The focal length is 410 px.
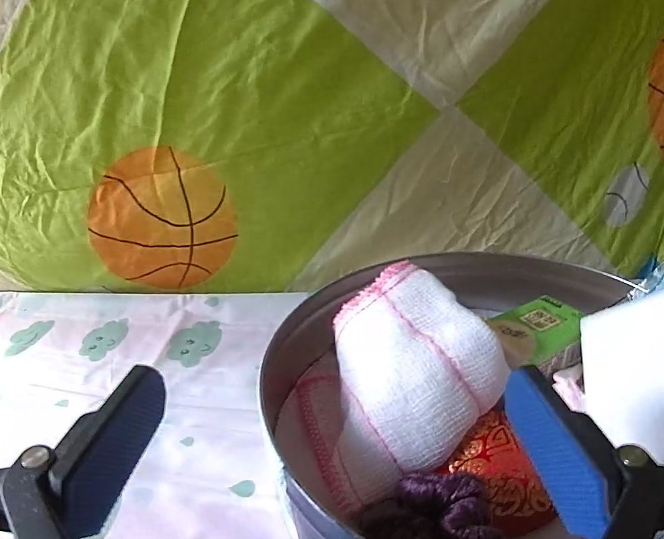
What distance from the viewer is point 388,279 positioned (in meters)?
0.219

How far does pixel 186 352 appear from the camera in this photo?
1.030 ft

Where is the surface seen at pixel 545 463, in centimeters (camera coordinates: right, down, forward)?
(5.1, 4.7, 8.0)

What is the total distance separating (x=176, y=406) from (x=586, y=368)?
0.813ft

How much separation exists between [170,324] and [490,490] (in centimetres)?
30.2

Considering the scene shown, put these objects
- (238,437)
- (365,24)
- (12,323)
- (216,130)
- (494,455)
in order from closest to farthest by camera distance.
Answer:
(494,455)
(238,437)
(365,24)
(216,130)
(12,323)

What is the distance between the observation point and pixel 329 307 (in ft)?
0.885

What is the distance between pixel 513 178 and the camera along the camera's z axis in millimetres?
348

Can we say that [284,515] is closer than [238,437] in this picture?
Yes

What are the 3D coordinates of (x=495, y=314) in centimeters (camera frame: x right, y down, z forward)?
(13.4, 3.8, 31.6)

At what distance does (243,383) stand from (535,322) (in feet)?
0.649

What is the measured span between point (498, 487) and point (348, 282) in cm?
16.6

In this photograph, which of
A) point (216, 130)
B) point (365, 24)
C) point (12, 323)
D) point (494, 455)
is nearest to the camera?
point (494, 455)

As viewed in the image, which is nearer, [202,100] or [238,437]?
[238,437]

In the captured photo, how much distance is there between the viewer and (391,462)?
162 millimetres

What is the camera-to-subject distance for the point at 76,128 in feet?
0.943

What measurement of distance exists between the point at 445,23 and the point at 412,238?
0.637ft

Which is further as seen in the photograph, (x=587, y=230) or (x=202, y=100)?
(x=587, y=230)

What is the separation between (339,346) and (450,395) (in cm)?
6.9

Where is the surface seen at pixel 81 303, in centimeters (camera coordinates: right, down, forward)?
(-26.8, 3.9, 37.9)

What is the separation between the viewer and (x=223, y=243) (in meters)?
0.359

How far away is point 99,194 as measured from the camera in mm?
318

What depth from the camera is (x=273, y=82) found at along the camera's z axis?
282mm
